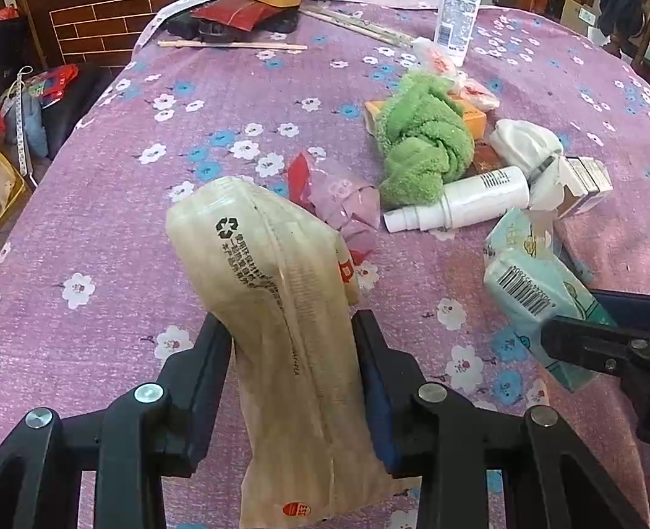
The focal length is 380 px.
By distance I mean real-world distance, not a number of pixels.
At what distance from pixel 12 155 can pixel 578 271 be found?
1011mm

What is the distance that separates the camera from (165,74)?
0.36 meters

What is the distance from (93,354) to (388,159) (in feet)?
0.71

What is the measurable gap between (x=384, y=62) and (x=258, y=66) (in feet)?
0.49

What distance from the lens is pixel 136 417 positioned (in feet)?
0.22

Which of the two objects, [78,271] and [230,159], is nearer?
[78,271]

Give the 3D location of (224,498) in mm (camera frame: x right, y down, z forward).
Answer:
(-44, 111, 149)

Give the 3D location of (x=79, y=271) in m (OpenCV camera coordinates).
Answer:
(-0.162, 0.009, 0.215)

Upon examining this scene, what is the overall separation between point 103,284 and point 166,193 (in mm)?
86

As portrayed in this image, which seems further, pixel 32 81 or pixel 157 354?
pixel 32 81

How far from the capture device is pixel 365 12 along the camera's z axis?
0.50 m

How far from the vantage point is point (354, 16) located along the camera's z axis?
49.0cm

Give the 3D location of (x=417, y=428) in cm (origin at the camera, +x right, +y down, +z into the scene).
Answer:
(2.0, 3.6, 7.6)

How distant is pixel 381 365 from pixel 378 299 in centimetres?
13.0

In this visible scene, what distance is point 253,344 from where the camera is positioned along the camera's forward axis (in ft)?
0.33

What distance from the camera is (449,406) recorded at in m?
0.08

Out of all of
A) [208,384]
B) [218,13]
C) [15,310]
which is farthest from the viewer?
[218,13]

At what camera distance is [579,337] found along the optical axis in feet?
0.42

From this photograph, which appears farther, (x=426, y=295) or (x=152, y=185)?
(x=152, y=185)

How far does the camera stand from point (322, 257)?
0.334 feet

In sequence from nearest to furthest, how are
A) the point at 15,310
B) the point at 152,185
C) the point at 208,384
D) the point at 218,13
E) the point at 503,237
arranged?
1. the point at 208,384
2. the point at 503,237
3. the point at 15,310
4. the point at 152,185
5. the point at 218,13

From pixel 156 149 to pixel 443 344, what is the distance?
269mm

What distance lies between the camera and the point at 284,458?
10.4cm
